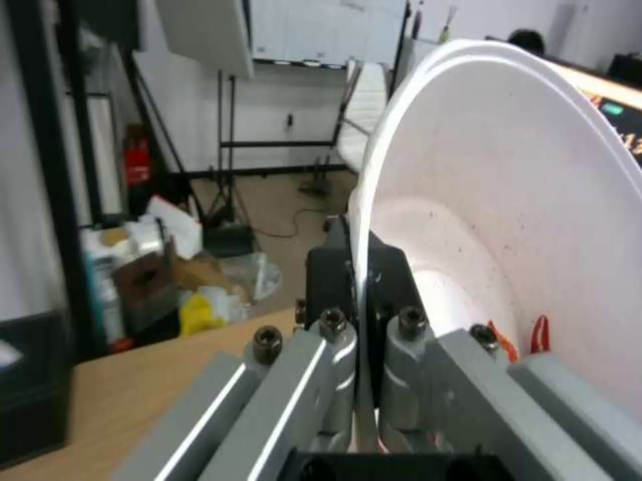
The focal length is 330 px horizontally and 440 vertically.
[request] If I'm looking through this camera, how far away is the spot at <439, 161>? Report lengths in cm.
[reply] 22.0 cm.
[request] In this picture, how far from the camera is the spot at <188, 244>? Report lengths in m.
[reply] 1.719 m.
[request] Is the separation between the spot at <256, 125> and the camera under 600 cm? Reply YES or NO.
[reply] YES.
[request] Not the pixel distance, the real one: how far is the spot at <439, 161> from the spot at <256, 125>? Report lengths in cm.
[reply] 286.1 cm.
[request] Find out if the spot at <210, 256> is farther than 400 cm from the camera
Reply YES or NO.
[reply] NO.
